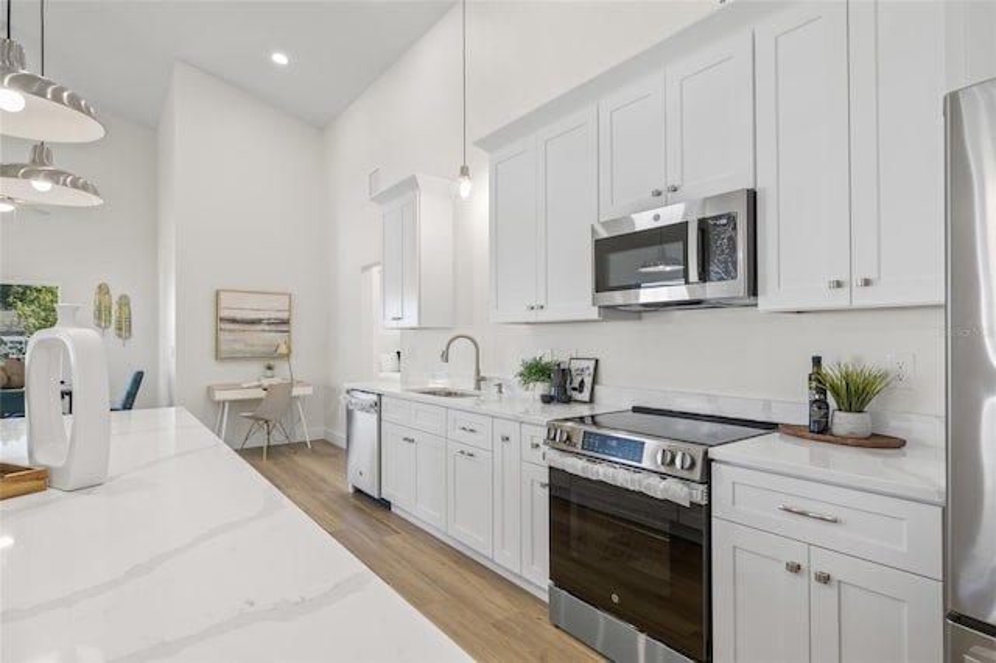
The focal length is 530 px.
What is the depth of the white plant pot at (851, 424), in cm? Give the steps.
Edge pixels: (830, 424), (872, 426)
Real size ~ 15.1 cm
Size in the image = sqrt((872 - 830)**2 + (426 - 424)**2) = 42 px
Distance from the camera = focal length * real size / size in the image = 530 * 15.1 / 42 = 190.5 cm
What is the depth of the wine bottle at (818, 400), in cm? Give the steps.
Edge pixels: (819, 355), (818, 434)
Real size ~ 29.7 cm
Size in the image = sqrt((819 - 818)**2 + (434 - 355)**2) = 79 px
Distance from the camera = focal length * real size / size in the image = 530 * 29.7 / 79 = 199.3 cm
